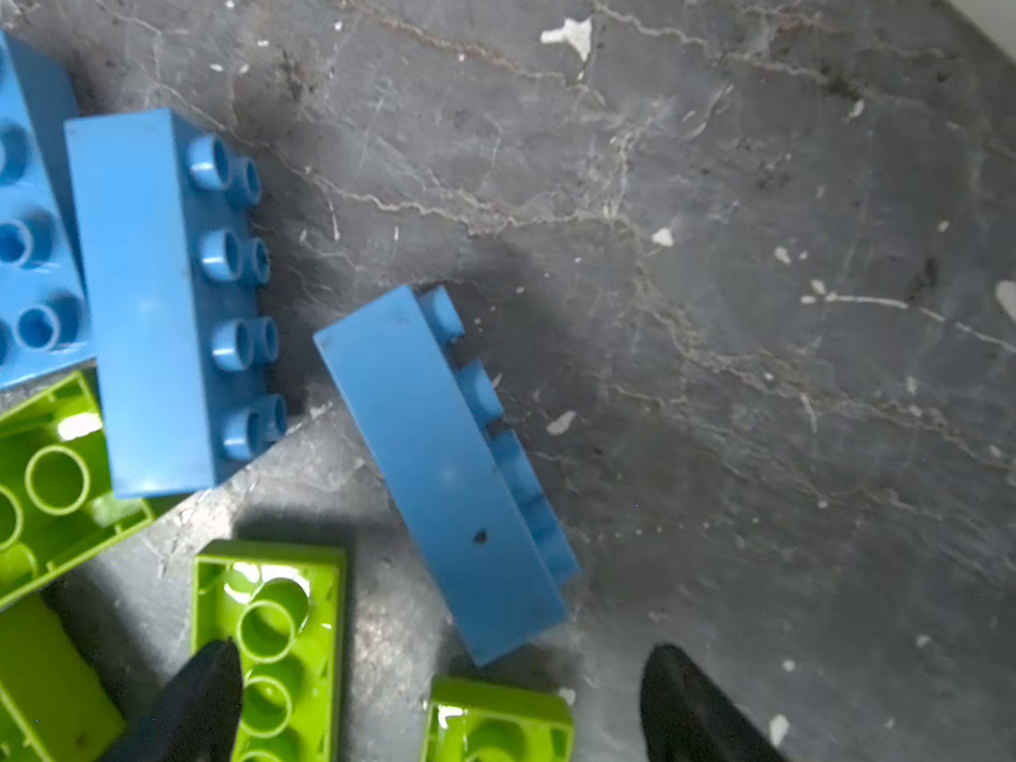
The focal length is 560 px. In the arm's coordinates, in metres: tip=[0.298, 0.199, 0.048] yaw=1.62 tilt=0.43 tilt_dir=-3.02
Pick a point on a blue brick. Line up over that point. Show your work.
Blue brick: pixel (438, 470)
Spot straight below the gripper: (439, 631)
Gap right in the picture ≈ -0.001 m
Gap up in the picture ≈ 0.028 m
Picture right, in the arm's axes = (cos(yaw), sin(yaw)) = (cos(1.62), sin(1.62)) = (-0.049, 0.999)
Picture up, in the arm's axes = (-sin(yaw), cos(yaw)) = (-0.999, -0.049)
Move = gap right * picture right + gap up * picture up = -0.001 * (-0.049, 0.999) + 0.028 * (-0.999, -0.049) = (-0.028, -0.002) m
Target = tip + move = (0.298, 0.199) + (-0.028, -0.002) = (0.270, 0.197) m
Length of the move = sqrt((-0.028)^2 + (-0.002)^2) = 0.028 m
Lined up before moving (within 0.02 m)? 0.028 >= 0.02, so no
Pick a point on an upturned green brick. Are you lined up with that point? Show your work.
Upturned green brick: pixel (492, 760)
Spot straight below the gripper: (439, 631)
Gap right in the picture ≈ 0.011 m
Gap up in the picture ≈ -0.040 m
Picture right, in the arm's axes = (cos(yaw), sin(yaw)) = (cos(1.62), sin(1.62)) = (-0.049, 0.999)
Picture up, in the arm's axes = (-sin(yaw), cos(yaw)) = (-0.999, -0.049)
Move = gap right * picture right + gap up * picture up = 0.011 * (-0.049, 0.999) + (-0.040) * (-0.999, -0.049) = (0.039, 0.013) m
Target = tip + move = (0.298, 0.199) + (0.039, 0.013) = (0.337, 0.212) m
Length of the move = sqrt(0.039^2 + 0.013^2) = 0.041 m
Lined up (within 0.02 m)? 0.041 >= 0.02, so no
